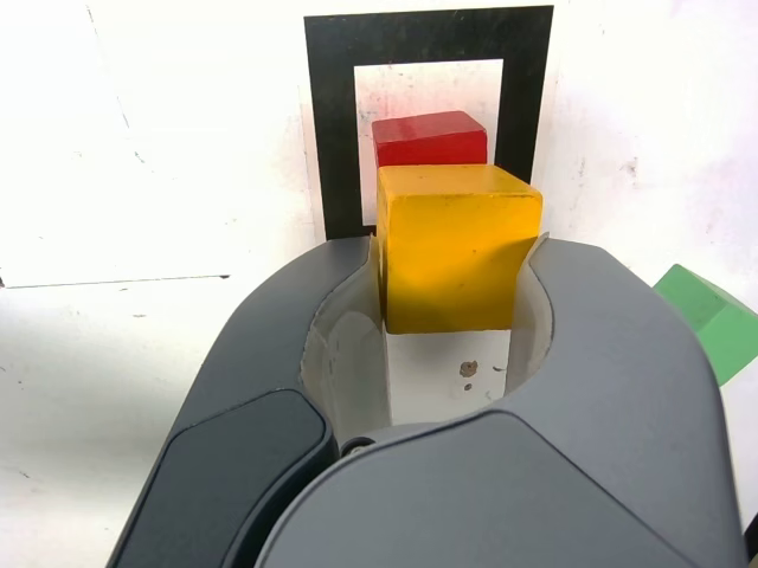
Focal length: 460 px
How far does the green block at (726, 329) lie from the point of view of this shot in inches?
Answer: ~8.6 in
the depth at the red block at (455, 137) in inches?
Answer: ~6.4 in
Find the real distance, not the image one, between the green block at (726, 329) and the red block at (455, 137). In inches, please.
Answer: ~6.5 in
